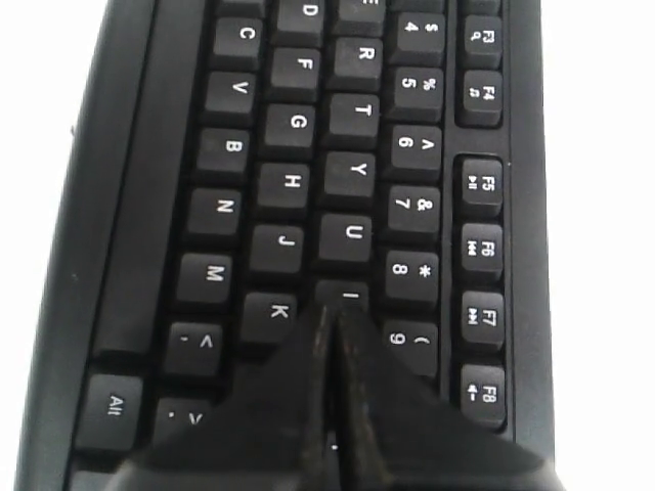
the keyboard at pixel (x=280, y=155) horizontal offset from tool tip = left by 15 mm
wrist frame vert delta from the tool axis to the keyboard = up by 40 mm
